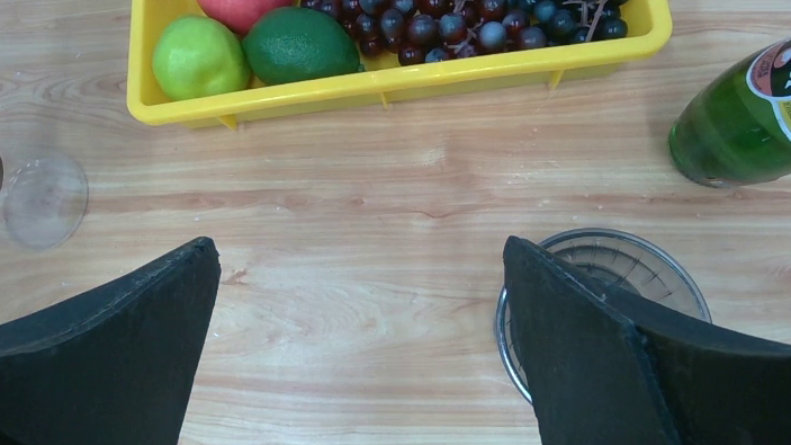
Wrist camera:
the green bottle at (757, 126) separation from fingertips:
24 cm
